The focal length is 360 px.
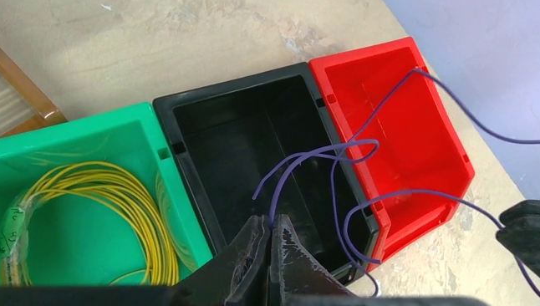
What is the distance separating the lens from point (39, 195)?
0.760ft

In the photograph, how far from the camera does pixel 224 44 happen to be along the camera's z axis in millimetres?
347

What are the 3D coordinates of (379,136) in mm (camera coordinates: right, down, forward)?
(119, -18, 384)

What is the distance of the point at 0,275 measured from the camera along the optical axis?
0.666 ft

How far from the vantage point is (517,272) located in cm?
41.0

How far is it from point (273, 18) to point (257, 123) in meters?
0.120

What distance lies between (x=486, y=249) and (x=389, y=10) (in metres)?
0.310

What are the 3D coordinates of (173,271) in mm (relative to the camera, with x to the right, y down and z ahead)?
(-72, 89, 272)

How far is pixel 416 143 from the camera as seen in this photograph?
352 millimetres

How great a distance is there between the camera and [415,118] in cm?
34.4

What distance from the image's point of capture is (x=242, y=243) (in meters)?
0.107

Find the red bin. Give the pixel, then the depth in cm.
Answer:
(399, 118), 36.2 cm

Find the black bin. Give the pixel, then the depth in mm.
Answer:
(265, 137), 335 mm

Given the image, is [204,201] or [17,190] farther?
[17,190]

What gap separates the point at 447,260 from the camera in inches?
14.85

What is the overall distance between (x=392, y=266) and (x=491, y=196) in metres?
0.177

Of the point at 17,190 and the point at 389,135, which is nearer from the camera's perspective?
the point at 17,190

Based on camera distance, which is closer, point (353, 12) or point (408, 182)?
point (408, 182)

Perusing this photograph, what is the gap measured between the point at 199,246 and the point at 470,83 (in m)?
0.411

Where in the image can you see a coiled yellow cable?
[131, 201]
